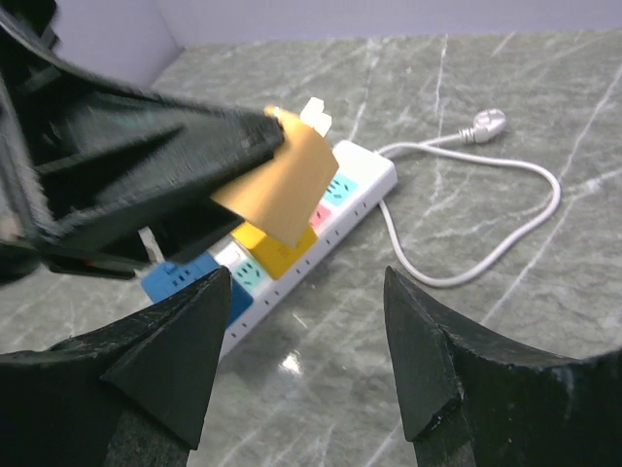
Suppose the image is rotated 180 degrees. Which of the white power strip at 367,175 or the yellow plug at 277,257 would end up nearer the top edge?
The yellow plug.

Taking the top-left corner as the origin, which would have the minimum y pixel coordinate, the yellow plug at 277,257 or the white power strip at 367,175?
The white power strip.

